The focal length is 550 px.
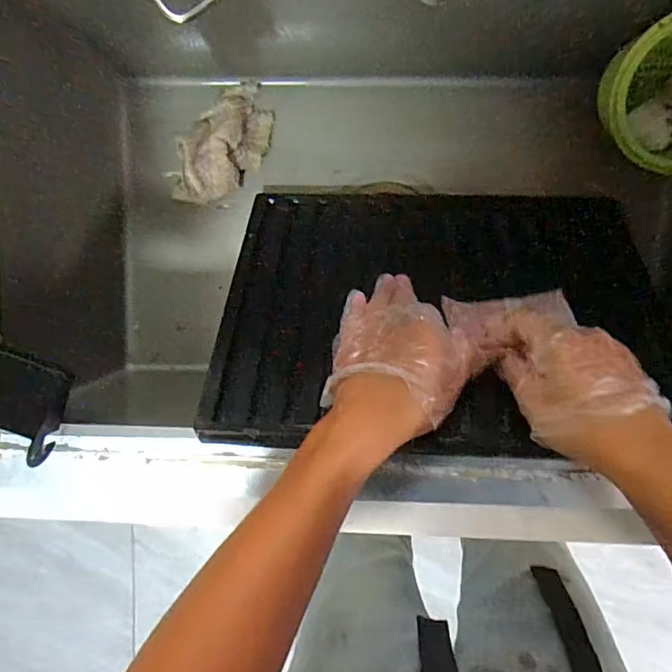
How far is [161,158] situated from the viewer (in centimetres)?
66.9

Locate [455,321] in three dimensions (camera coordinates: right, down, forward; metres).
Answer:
(0.099, -0.012, 0.454)

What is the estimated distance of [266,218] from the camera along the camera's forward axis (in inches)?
23.04

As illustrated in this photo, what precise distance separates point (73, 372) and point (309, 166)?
33.9cm

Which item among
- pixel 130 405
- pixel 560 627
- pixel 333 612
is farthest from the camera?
pixel 130 405

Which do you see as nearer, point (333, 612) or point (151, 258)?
point (333, 612)

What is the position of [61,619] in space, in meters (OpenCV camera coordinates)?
(-0.691, 0.714, 1.380)

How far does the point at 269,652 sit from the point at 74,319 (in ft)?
1.281

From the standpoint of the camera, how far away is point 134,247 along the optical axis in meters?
0.648

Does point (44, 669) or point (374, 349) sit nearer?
point (374, 349)

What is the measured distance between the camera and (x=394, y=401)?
1.189 ft

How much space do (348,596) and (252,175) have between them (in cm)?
48.5

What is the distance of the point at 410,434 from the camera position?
365 millimetres

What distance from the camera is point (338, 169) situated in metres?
0.623

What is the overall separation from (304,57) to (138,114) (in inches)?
8.59

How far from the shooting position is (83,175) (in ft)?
1.867

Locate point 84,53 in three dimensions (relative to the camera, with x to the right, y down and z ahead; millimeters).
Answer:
(-254, -285, 553)

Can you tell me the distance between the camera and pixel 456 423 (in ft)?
1.421

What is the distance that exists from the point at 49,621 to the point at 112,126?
1339 millimetres

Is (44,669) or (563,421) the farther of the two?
(44,669)

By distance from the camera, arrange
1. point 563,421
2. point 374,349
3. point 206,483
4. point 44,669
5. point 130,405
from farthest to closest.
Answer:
point 44,669 → point 206,483 → point 130,405 → point 374,349 → point 563,421

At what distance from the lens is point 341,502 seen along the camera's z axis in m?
0.345

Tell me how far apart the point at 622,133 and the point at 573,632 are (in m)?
0.463
